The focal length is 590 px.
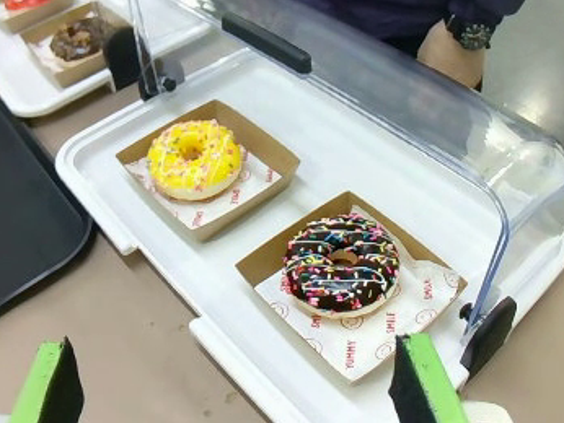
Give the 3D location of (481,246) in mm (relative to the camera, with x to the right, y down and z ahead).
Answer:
(180, 33, 511)

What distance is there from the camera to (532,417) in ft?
1.33

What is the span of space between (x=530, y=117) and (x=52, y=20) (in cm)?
171.4

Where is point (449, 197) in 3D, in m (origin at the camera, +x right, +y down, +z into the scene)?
(0.161, -0.012, 0.554)

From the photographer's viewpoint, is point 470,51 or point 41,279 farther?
point 470,51

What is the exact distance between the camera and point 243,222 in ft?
1.80

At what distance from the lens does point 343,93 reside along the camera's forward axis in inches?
14.74

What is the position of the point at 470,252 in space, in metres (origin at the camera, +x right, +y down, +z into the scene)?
(0.168, 0.039, 0.508)

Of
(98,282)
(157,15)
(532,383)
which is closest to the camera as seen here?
(532,383)

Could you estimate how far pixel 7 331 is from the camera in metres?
0.48

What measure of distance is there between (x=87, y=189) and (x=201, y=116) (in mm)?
147

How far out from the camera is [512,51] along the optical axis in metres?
2.25

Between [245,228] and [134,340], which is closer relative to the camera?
[134,340]

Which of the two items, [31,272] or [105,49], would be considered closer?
[31,272]

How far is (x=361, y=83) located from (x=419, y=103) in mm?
41

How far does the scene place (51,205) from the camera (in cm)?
57.6

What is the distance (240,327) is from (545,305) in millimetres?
259

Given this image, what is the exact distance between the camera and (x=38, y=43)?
0.78 m

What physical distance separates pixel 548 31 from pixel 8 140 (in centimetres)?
236.6

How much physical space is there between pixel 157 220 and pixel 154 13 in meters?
0.22

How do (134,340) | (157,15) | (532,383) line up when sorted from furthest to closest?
(157,15)
(134,340)
(532,383)

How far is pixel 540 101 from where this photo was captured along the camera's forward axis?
2028 millimetres

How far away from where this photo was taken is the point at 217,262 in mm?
516
